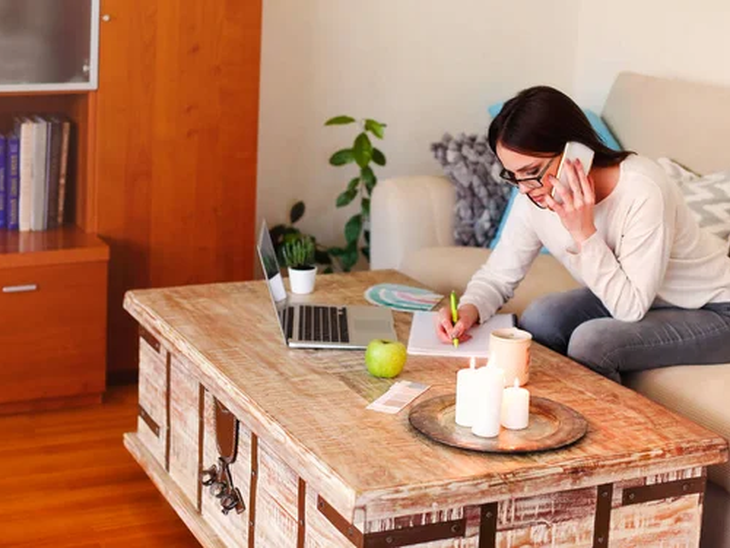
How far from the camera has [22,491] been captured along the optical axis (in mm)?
2788

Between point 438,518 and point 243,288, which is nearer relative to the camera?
point 438,518

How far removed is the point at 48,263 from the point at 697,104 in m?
1.78

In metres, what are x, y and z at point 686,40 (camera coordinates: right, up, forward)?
(0.98, 0.71, 3.75)

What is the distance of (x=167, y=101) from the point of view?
3.30 metres

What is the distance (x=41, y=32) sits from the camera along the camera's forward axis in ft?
10.3

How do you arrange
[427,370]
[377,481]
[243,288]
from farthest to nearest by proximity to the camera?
[243,288]
[427,370]
[377,481]

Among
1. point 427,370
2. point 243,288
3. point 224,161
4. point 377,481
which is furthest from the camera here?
point 224,161

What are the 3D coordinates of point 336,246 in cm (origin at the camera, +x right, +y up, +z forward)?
(-10, 9, 416)

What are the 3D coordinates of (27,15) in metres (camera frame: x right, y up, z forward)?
(-0.86, 0.66, 3.11)

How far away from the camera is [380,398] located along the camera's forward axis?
2.13 meters

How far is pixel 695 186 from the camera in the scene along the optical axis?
3167mm

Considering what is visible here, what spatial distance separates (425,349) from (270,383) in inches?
14.0

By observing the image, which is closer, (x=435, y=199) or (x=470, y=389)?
(x=470, y=389)

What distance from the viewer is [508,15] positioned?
4188 mm

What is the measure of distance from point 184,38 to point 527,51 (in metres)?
1.43

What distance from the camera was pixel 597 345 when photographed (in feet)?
8.15

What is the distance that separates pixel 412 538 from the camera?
1.81m

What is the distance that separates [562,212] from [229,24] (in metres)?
1.36

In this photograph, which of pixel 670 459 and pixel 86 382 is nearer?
pixel 670 459

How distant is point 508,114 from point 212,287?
0.87m

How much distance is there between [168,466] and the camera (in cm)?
267

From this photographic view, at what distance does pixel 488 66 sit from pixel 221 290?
1.75 metres
